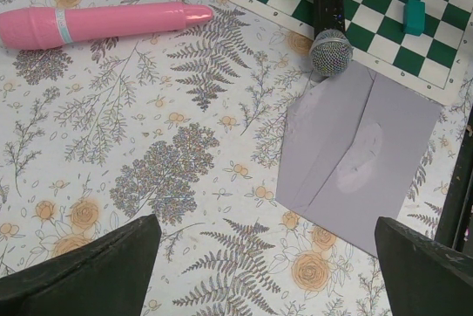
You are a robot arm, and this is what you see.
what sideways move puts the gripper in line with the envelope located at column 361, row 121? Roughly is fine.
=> 113 mm right
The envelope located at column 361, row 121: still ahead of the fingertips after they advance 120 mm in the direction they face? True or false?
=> true
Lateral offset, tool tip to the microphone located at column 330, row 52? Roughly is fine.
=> 72 mm right
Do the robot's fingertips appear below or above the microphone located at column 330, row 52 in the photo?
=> below
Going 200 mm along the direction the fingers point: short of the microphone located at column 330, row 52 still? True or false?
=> true
